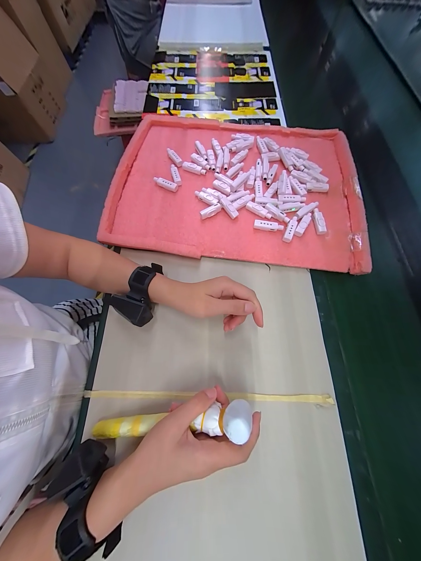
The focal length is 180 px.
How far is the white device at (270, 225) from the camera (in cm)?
35.1
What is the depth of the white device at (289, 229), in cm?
34.8
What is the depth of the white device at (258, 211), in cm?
36.5
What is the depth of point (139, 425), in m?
0.21
